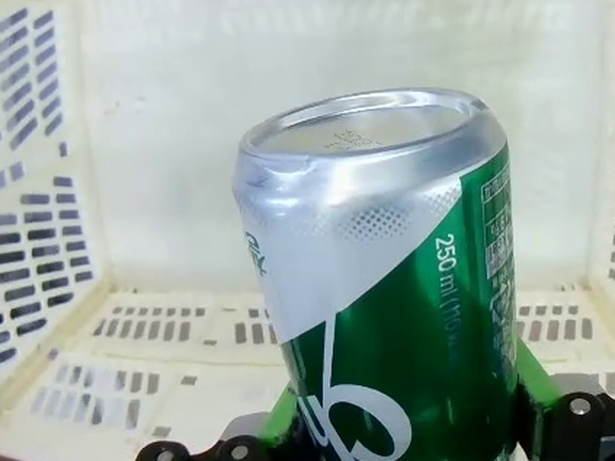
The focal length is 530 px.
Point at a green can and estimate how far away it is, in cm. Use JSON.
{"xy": [372, 197], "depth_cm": 8.1}
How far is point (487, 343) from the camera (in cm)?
9.8
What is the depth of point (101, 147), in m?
0.340
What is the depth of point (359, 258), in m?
0.085
